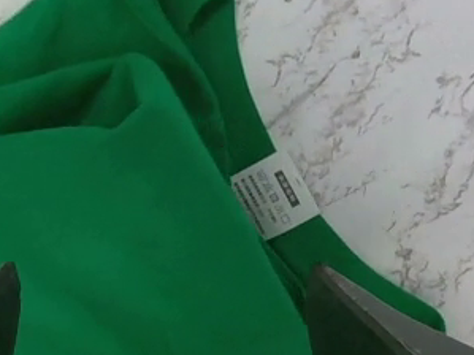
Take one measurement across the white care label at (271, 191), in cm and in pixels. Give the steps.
Physical size: about 3.0 cm
Edge pixels: (257, 164), (292, 229)
Apparent size = sqrt((292 - 257)^2 + (229 - 164)^2) = 74 px
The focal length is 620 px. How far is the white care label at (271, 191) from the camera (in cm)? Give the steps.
Distance = focal length * physical size / apparent size = 620 * 3.0 / 74 = 25.1 cm
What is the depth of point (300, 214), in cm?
25.3
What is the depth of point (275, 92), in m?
0.26
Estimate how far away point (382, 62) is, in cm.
26.1
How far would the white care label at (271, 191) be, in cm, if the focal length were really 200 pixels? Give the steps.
Distance = focal length * physical size / apparent size = 200 * 3.0 / 74 = 8.1 cm
